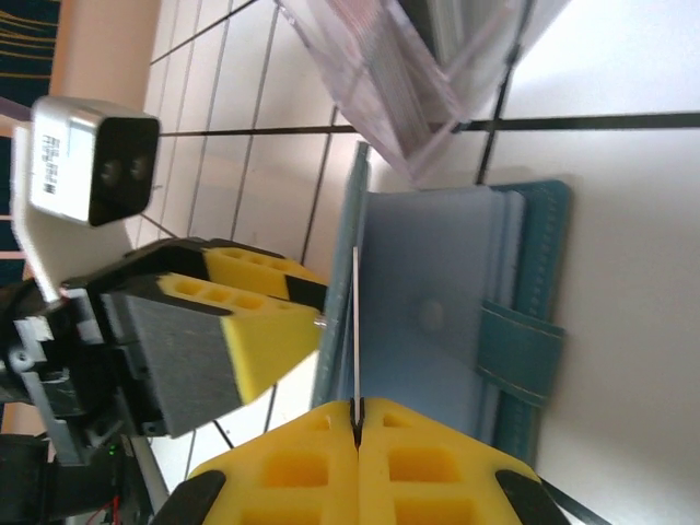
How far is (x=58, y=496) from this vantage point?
0.405 m

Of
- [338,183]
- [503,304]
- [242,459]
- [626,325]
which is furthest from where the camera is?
[338,183]

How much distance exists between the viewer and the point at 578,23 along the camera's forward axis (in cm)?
12.4

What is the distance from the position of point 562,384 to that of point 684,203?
5.4cm

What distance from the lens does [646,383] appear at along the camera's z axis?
102 millimetres

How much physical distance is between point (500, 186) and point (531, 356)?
54mm

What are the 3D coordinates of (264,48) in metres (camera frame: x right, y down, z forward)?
(-0.060, -0.152, 0.300)

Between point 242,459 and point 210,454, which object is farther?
point 210,454

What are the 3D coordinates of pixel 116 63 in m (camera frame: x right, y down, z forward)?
(-0.344, -0.300, 0.631)

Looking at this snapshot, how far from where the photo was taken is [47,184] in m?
0.152

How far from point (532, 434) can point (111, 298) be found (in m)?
0.145

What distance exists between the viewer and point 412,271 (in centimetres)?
16.3

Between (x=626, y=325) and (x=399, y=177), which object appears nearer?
(x=626, y=325)

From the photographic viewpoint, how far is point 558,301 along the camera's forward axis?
12.1 cm

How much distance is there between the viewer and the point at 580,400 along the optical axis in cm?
11.3

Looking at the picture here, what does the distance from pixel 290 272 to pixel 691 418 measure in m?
0.148

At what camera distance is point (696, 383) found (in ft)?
0.310

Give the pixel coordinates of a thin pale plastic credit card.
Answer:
(356, 329)
